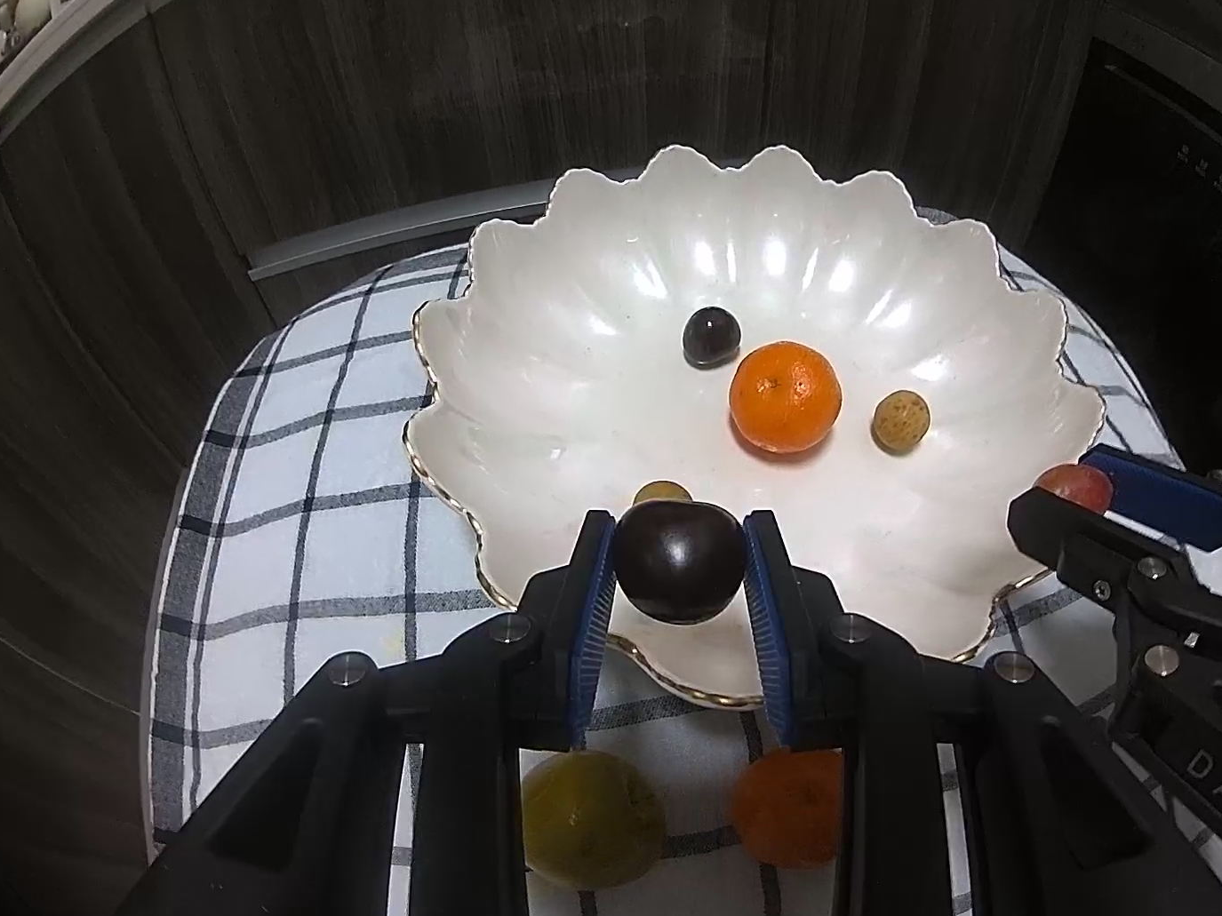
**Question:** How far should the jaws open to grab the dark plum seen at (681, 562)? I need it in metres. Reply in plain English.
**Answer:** To grasp the dark plum seen at (681, 562), the gripper must open about 0.029 m.

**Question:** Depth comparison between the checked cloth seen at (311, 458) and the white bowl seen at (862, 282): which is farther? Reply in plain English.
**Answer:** Out of the checked cloth seen at (311, 458) and the white bowl seen at (862, 282), the one further from the camera is the white bowl.

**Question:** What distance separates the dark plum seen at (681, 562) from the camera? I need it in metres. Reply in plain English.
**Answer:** The distance from the camera to the dark plum seen at (681, 562) is 0.105 m.

